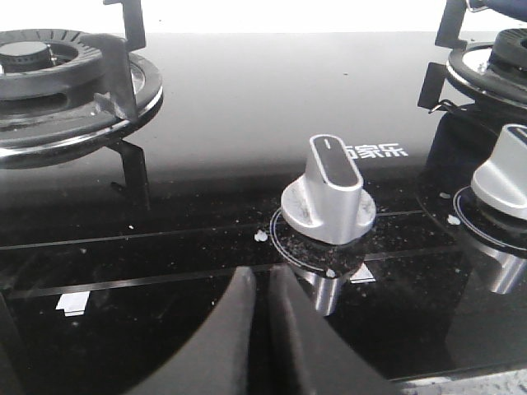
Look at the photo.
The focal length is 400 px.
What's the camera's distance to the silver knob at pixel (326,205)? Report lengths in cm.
Approximately 16.2 cm.
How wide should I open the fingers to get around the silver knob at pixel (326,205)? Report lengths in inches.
Close to 1.4 in.
